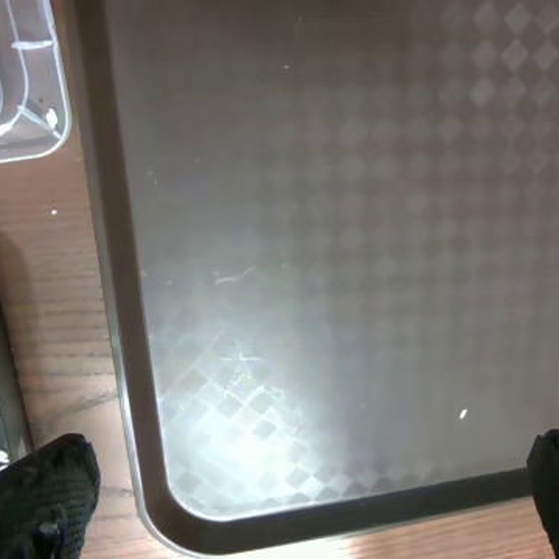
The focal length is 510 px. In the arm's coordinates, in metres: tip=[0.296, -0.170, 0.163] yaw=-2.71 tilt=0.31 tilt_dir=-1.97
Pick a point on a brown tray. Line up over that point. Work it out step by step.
Brown tray: pixel (370, 160)
Where the gripper would land: (229, 265)
Offset right in the picture ≈ 0.071 m
Offset up in the picture ≈ 0.052 m
Picture right, in the arm's axes = (cos(yaw), sin(yaw)) = (cos(-2.71), sin(-2.71)) = (-0.908, -0.418)
Picture up, in the arm's axes = (-sin(yaw), cos(yaw)) = (0.418, -0.908)
Move = offset right × picture right + offset up × picture up = 0.071 × (-0.908, -0.418) + 0.052 × (0.418, -0.908) = (-0.043, -0.077) m
Target = tip + move = (0.296, -0.170) + (-0.043, -0.077) = (0.253, -0.247) m
Length of the move = √((-0.043)² + (-0.077)²) = 0.088 m
Already lined up (within 0.02 m)? 0.088 ≥ 0.02, so no
